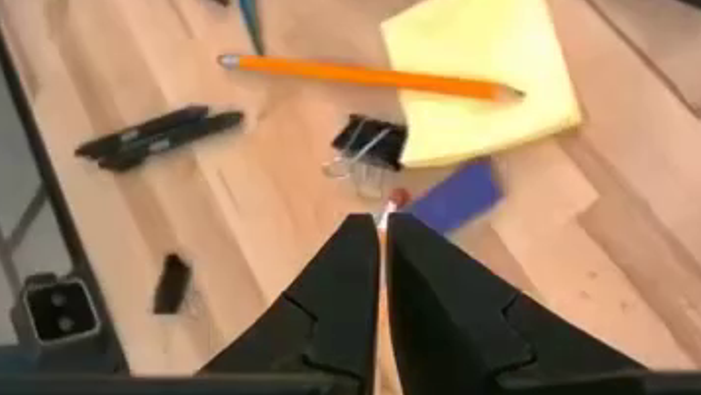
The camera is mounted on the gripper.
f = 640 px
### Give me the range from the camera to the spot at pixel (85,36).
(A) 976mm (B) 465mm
(B) 465mm

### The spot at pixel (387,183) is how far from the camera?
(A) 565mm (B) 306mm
(B) 306mm

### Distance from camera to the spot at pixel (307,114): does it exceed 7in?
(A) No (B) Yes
(B) Yes

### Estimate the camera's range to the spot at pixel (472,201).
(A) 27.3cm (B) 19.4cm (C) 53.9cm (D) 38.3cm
(A) 27.3cm

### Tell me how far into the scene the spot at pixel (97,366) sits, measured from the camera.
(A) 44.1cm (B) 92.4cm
(A) 44.1cm

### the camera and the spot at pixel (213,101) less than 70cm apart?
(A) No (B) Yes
(B) Yes

